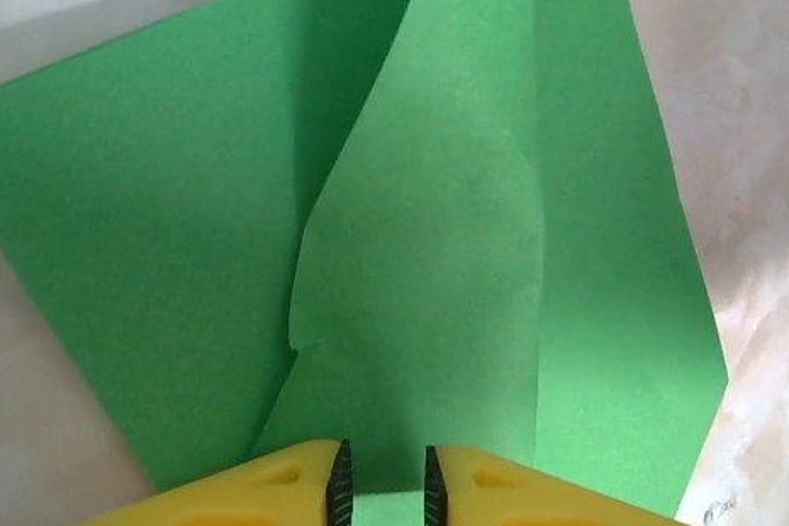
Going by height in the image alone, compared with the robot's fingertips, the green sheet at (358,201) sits higher.
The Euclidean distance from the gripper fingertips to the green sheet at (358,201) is 4 cm.
